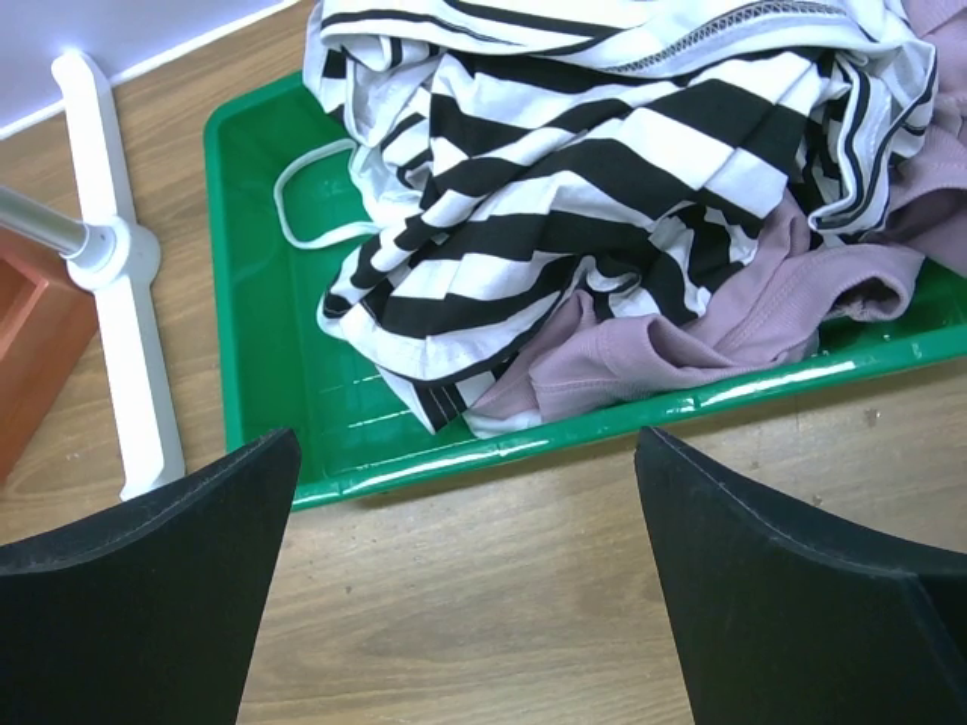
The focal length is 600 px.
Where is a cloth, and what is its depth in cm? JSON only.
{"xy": [585, 363], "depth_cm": 25.2}
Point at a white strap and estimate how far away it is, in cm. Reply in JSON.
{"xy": [351, 230], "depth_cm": 37.4}
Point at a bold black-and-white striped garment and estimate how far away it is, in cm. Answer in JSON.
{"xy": [555, 151], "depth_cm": 24.7}
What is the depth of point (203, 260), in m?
0.416
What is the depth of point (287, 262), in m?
0.383
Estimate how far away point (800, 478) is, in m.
0.280
